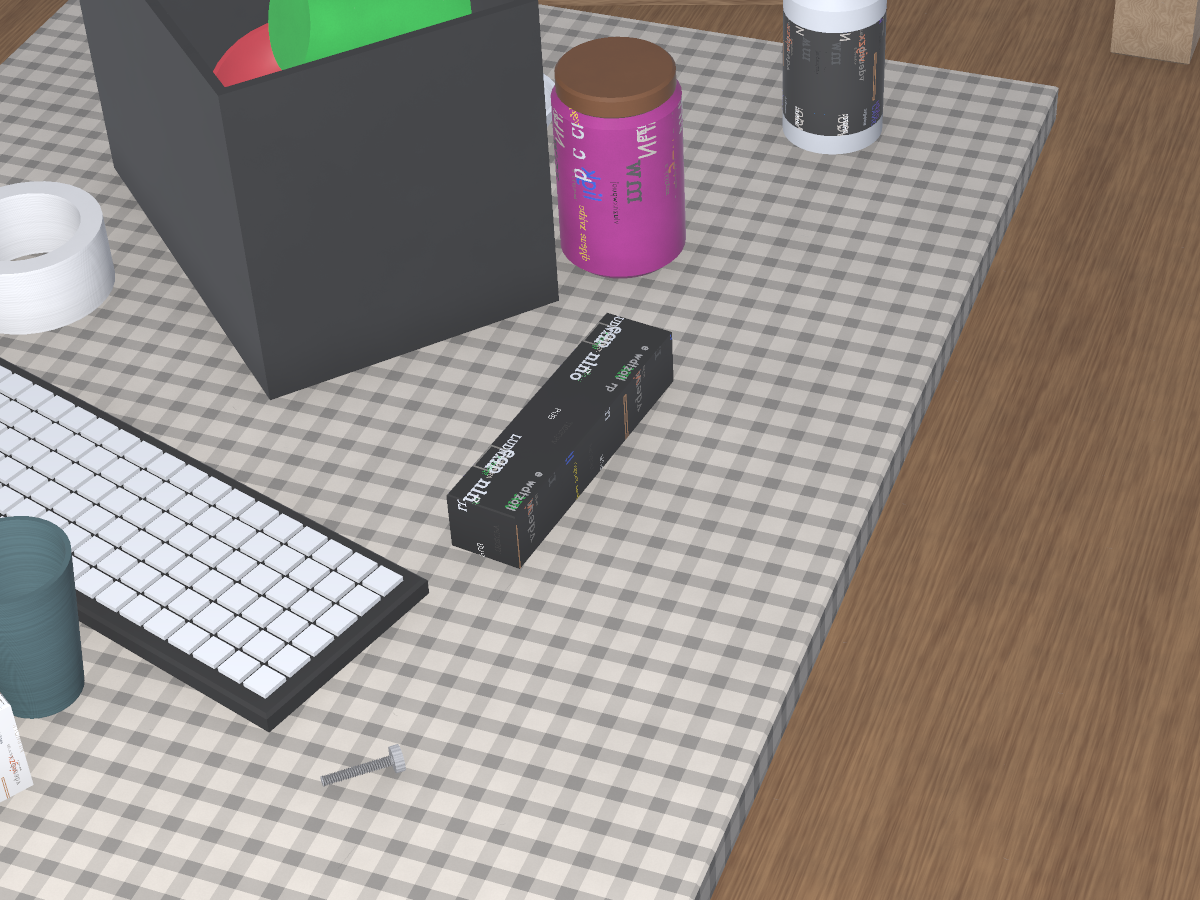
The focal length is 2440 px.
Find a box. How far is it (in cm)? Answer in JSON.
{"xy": [560, 440], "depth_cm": 140.4}
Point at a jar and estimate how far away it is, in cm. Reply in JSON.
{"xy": [619, 157], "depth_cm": 152.0}
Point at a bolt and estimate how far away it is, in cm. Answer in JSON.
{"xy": [369, 766], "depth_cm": 126.0}
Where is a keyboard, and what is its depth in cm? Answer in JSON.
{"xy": [193, 556], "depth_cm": 138.0}
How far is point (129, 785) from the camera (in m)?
1.269
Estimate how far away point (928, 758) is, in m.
2.336
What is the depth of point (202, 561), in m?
1.377
